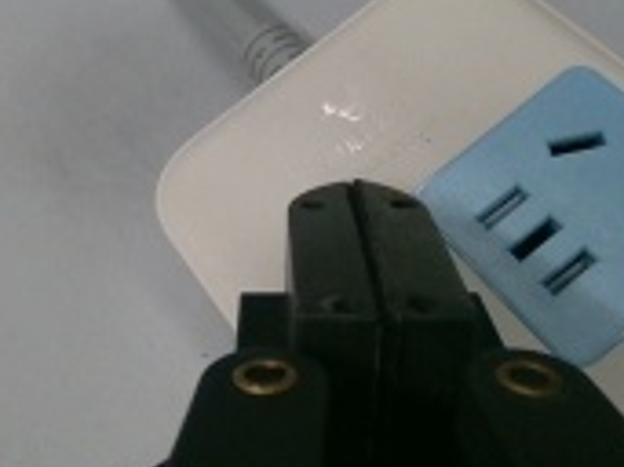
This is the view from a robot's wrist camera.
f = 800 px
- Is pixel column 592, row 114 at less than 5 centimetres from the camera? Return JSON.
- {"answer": false}
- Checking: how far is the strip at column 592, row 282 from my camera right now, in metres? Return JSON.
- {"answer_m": 0.105}
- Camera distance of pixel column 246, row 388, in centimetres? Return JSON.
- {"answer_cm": 7.0}
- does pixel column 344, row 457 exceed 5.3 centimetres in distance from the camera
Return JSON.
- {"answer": true}
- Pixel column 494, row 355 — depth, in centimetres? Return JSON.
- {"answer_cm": 7.4}
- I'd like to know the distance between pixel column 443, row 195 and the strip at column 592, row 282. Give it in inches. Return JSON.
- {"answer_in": 0.9}
